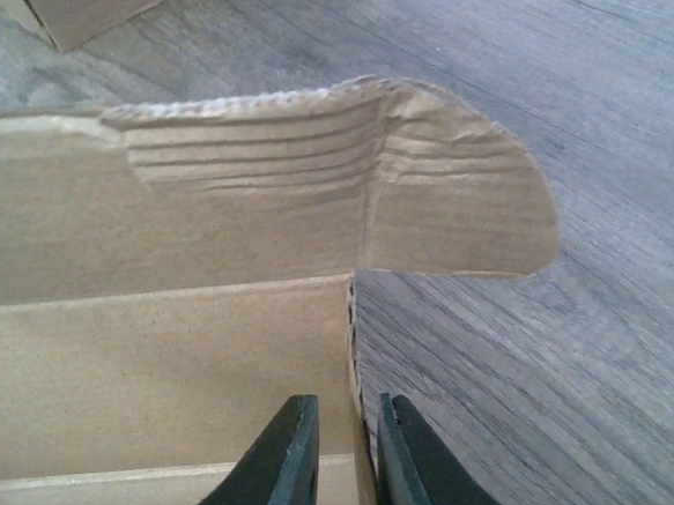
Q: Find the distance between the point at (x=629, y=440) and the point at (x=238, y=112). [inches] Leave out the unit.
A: 8.0
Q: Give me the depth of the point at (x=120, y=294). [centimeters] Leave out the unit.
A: 9.6
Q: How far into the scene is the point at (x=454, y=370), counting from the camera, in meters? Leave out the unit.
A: 0.199
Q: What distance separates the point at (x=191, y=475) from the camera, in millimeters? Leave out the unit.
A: 158
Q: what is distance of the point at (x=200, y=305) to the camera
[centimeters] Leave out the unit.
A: 10.1
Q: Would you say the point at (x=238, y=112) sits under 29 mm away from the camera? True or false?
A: False.
